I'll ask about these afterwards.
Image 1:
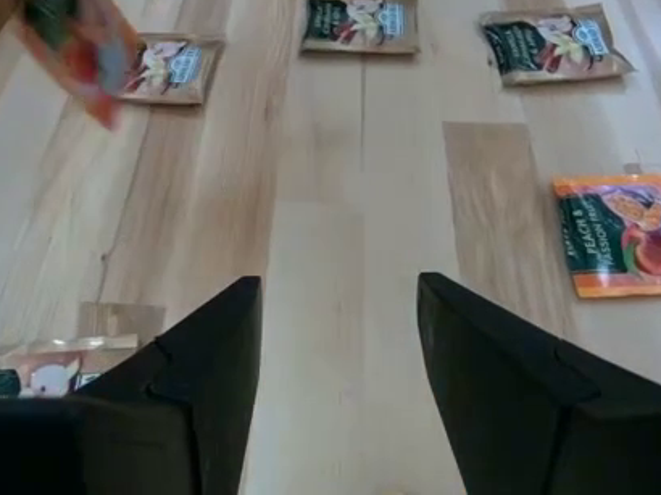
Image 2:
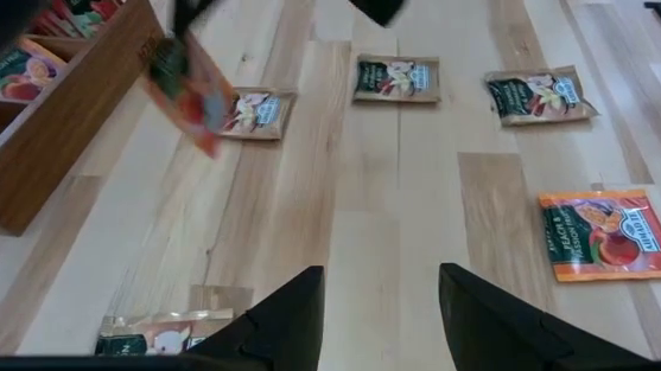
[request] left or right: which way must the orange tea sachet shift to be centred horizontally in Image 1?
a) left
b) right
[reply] a) left
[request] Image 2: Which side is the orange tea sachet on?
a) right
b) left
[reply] a) right
